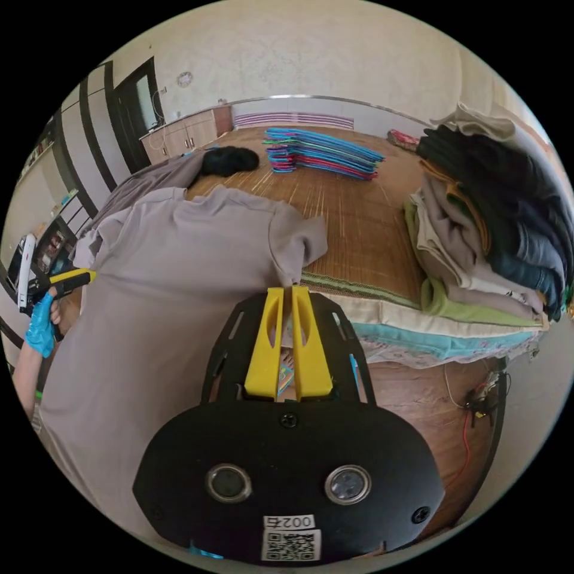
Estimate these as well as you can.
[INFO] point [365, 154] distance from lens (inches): 14.5
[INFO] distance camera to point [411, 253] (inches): 11.6
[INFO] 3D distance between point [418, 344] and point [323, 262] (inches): 9.2
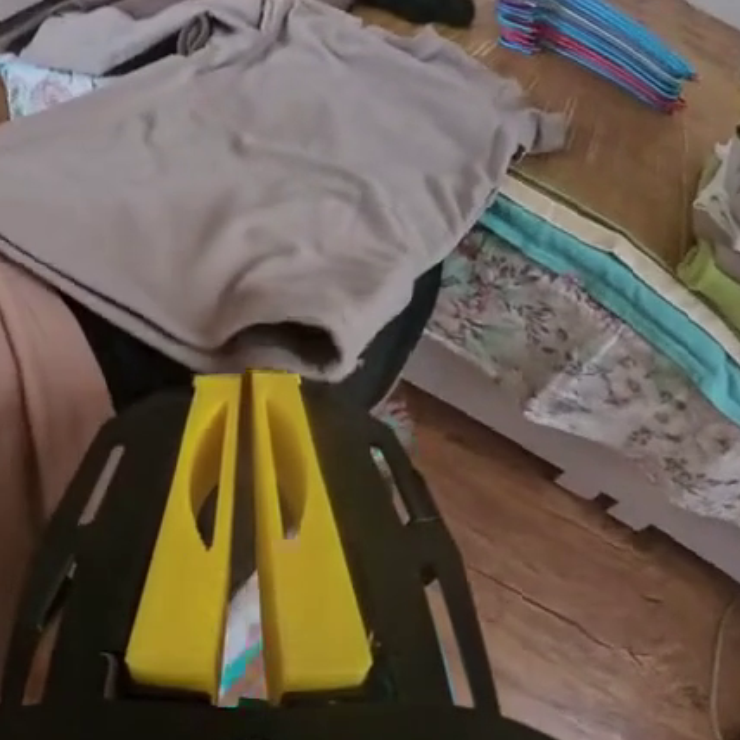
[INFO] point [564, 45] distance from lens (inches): 31.3
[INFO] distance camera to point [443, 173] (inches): 18.0
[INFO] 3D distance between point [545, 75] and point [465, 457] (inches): 29.3
